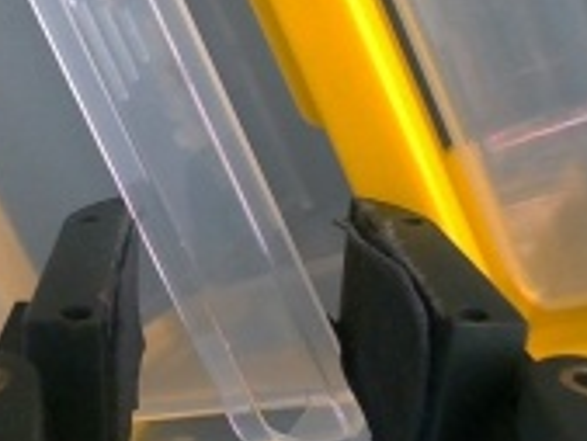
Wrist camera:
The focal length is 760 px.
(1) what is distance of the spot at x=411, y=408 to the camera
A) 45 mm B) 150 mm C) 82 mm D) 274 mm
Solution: C
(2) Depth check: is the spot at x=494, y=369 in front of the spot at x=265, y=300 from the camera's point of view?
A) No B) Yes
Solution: B
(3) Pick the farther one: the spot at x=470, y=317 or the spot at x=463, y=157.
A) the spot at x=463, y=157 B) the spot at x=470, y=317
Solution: A
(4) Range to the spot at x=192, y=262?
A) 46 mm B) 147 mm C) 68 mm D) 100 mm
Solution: D
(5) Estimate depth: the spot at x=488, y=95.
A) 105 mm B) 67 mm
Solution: A
